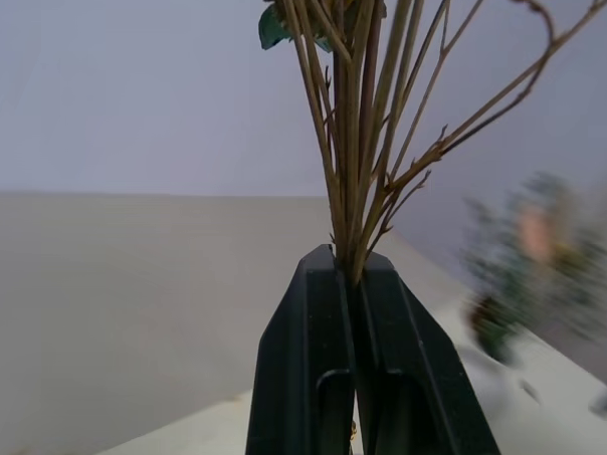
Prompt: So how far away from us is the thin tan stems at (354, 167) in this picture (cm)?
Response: Looks like 7.6 cm.

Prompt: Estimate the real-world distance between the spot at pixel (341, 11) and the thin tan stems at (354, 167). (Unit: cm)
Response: Around 3.1 cm, point to point.

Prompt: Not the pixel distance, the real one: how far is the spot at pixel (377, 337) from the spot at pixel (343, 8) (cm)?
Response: approx 6.2 cm

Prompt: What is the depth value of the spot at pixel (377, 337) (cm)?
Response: 6.7 cm or so.

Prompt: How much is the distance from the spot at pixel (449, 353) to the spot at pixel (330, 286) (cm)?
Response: Approximately 2.3 cm.

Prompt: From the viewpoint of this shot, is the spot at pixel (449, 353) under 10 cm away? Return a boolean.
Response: True

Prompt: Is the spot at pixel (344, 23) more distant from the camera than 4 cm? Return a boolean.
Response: True

